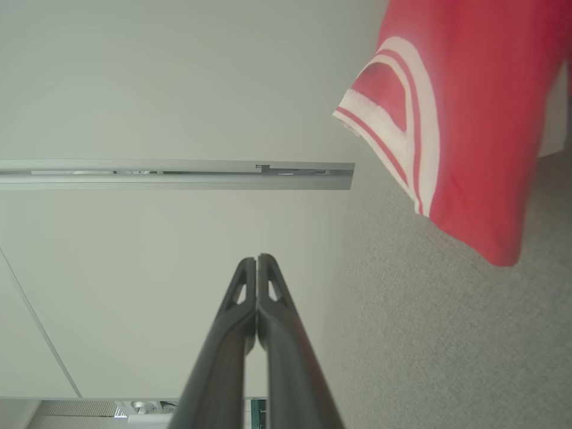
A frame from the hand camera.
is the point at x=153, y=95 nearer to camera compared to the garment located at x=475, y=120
No.

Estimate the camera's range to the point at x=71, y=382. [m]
0.96

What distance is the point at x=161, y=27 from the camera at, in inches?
23

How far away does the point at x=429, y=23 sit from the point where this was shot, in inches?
7

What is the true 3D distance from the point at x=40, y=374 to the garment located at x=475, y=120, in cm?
137

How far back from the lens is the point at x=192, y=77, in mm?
637

